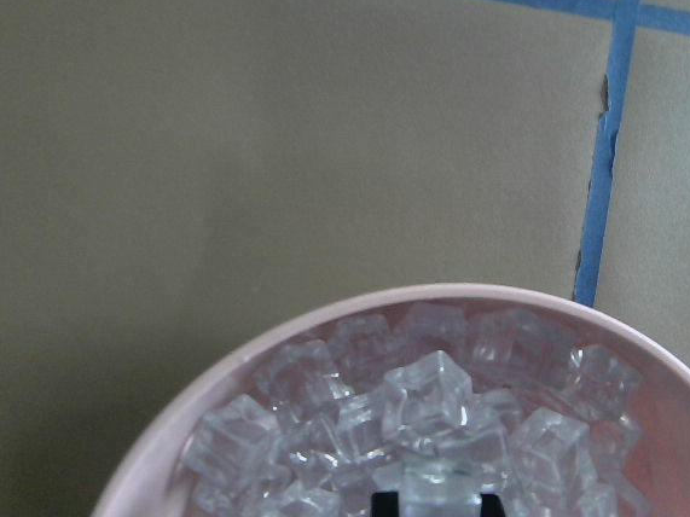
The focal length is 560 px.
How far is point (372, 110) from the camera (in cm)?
23.8
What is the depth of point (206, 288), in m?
0.23
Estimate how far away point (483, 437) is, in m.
0.18
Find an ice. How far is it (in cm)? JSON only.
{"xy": [428, 393], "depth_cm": 17.2}
